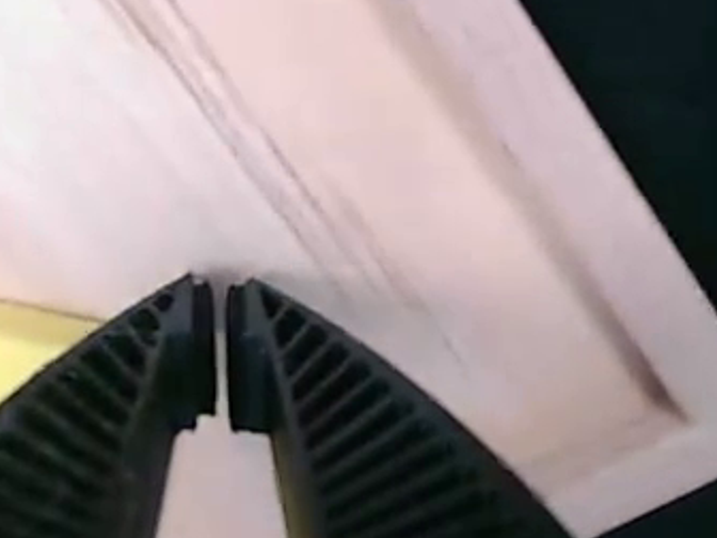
1. depth from camera for point (122,250)
Approximately 120 mm
2. camera to point (118,338) distance pls
Approximately 111 mm
3. Check: point (380,62) nearer than 190 mm to camera? Answer yes or no.
Yes
4. Guess how far point (246,105) is from the lens.
Approximately 113 mm
